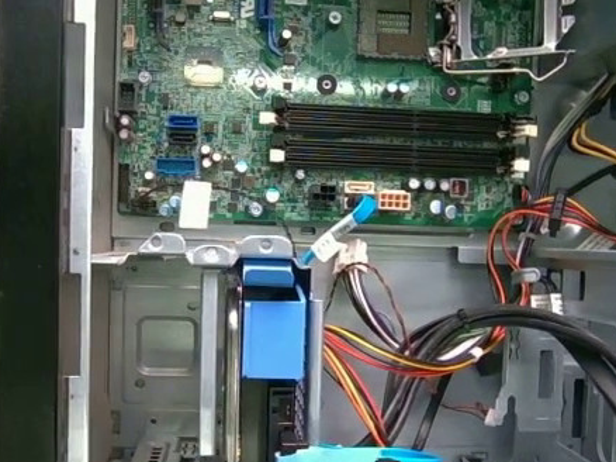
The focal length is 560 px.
[request] In this picture, how far from the camera is the point at (402, 275)?
[reply] 14 inches
[request] In this picture, how far from the camera is the point at (272, 188)?
[reply] 13 inches
[request] In this picture, how far from the camera is the point at (28, 169)?
[reply] 6 inches
